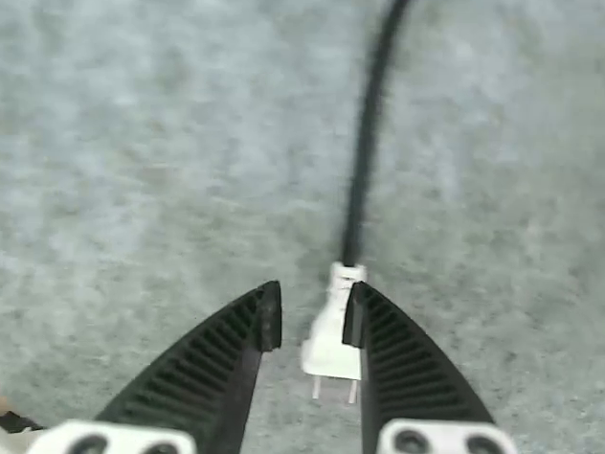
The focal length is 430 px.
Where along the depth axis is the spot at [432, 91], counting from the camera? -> about 11.3 centimeters
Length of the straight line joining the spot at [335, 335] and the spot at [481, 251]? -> about 5.5 centimeters
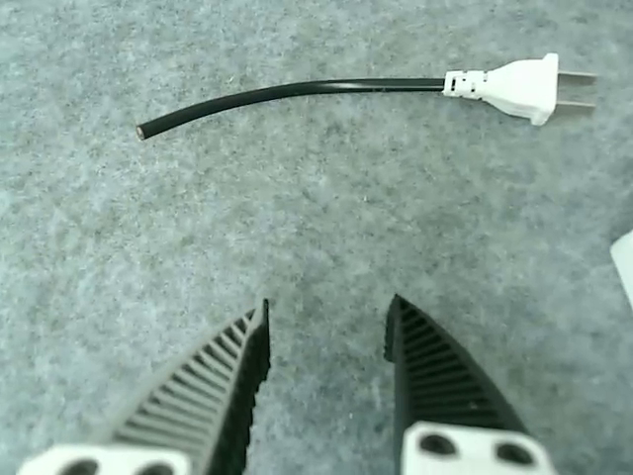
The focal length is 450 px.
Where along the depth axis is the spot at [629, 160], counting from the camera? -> about 16.0 centimeters
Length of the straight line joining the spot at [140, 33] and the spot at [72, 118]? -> about 5.1 centimeters
